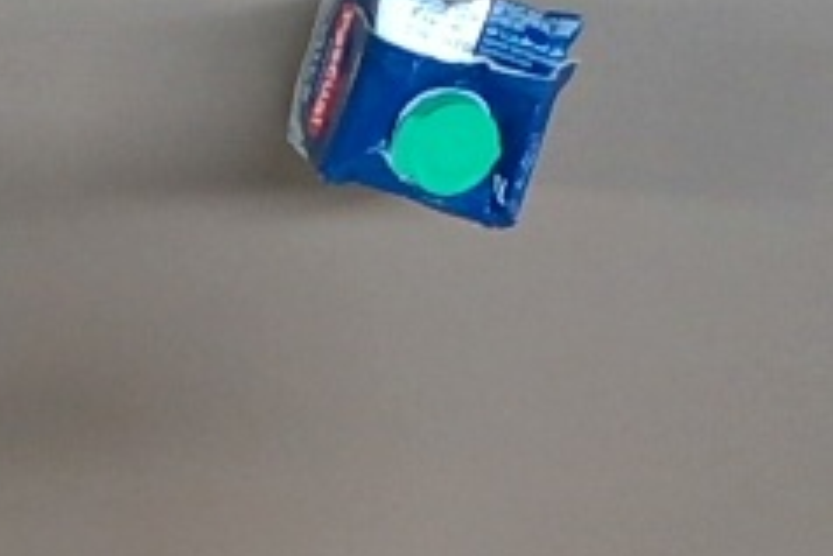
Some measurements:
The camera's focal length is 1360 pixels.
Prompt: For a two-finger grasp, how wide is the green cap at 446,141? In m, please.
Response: Somewhere near 0.034 m.

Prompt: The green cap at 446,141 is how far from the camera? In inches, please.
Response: 16.4 in from the camera.

